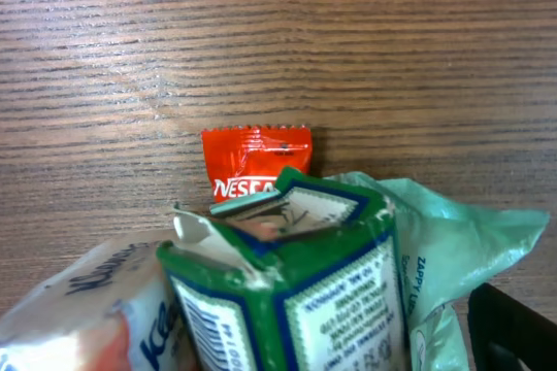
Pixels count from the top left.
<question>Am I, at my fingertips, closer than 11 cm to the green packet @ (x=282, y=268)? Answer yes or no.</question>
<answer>Yes.</answer>
